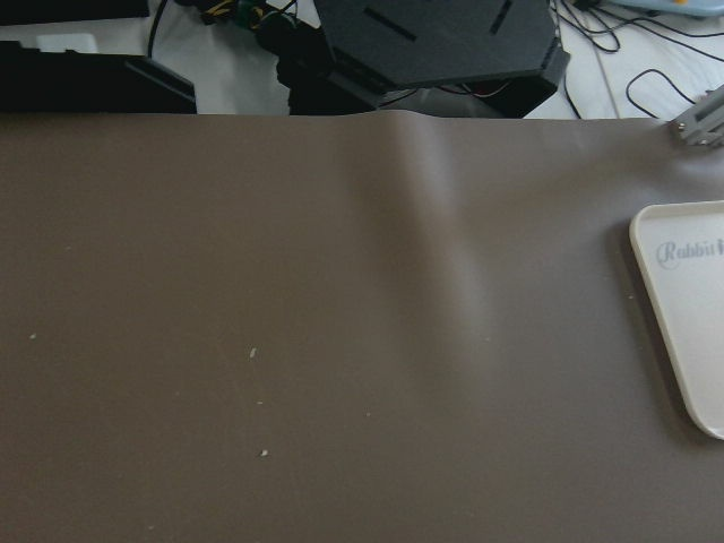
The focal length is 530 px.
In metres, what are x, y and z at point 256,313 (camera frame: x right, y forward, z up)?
(-0.078, 0.385, -0.029)

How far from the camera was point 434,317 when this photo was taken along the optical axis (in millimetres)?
411

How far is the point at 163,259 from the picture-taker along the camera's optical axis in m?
0.38

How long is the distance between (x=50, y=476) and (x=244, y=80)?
14.29 inches

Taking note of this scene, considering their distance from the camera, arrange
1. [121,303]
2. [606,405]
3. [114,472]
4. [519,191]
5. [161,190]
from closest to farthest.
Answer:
[114,472], [121,303], [161,190], [606,405], [519,191]

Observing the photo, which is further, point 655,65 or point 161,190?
point 655,65

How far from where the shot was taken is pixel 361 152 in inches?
17.11

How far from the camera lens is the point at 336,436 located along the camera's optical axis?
1.229 feet

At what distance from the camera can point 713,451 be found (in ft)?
1.40

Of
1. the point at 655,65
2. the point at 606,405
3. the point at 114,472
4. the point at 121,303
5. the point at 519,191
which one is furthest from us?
the point at 655,65

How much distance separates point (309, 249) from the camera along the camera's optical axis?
405 mm

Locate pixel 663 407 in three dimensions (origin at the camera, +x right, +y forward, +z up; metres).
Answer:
(0.246, 0.429, -0.109)

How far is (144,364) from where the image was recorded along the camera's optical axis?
1.189 ft

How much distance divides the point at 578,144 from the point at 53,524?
0.50m

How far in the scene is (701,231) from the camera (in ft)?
1.57

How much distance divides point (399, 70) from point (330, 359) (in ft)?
0.82

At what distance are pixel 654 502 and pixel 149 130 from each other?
1.593 ft

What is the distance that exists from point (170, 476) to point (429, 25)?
41.3 centimetres

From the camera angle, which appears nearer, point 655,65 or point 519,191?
point 519,191

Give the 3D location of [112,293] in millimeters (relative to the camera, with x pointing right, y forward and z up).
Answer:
(-176, 370, -13)

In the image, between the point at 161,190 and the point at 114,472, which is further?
the point at 161,190

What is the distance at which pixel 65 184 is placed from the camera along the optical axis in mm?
382

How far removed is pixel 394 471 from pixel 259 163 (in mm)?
254
